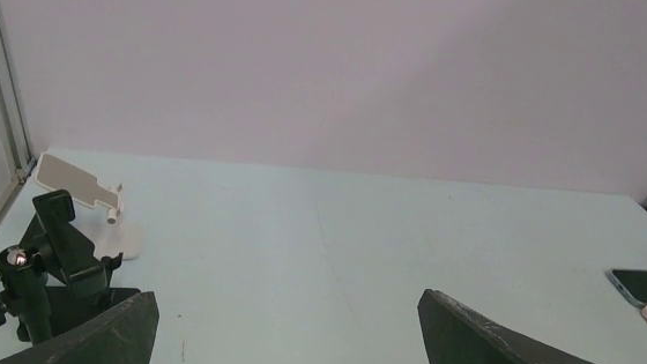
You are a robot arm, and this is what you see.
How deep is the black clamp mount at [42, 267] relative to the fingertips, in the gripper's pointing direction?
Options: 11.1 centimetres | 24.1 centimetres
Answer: 11.1 centimetres
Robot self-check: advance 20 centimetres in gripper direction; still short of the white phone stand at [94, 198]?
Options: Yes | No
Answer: Yes
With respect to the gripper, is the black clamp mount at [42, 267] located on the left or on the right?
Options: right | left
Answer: left
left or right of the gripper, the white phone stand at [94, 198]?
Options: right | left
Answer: left
